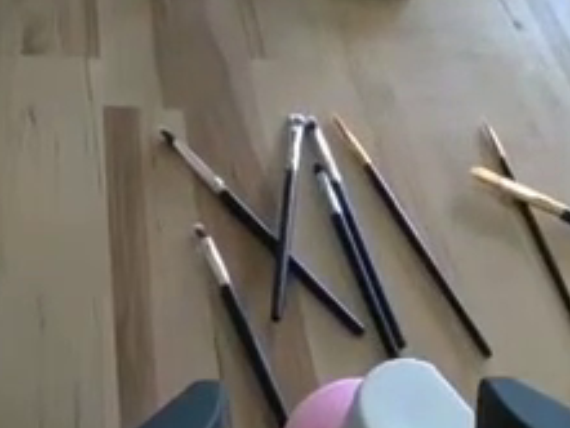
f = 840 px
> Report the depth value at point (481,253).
Judging by eye, point (481,253) is 17.6 inches from the camera.
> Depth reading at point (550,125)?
Point (550,125) is at a depth of 21.1 inches.
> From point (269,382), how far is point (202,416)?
Point (269,382) and point (202,416) are 11.0 inches apart.
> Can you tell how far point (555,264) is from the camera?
Point (555,264) appears at a camera distance of 17.9 inches.
